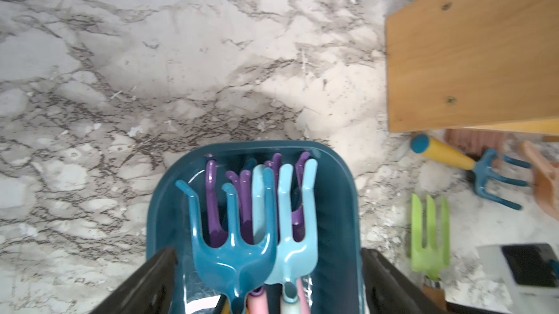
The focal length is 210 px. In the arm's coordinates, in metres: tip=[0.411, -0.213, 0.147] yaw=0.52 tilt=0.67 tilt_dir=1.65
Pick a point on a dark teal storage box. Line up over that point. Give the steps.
Dark teal storage box: pixel (339, 303)
Where the gripper would land: (233, 216)
Gap right in the image ≈ 0.103 m
Gap up in the image ≈ -0.082 m
Image right, in the arm's axes = (cos(yaw), sin(yaw)) = (cos(0.52), sin(0.52)) = (0.868, 0.497)
Image up, in the arm's axes = (-sin(yaw), cos(yaw)) = (-0.497, 0.868)
Move = gap right * image right + gap up * image up = 0.103 * (0.868, 0.497) + (-0.082) * (-0.497, 0.868) = (0.130, -0.020) m
Target = tip + move = (0.411, -0.213) + (0.130, -0.020) = (0.541, -0.233) m
Distance to move = sqrt(0.130^2 + (-0.020)^2) = 0.132 m
Lined up already (within 0.02 m)? 0.132 >= 0.02, so no
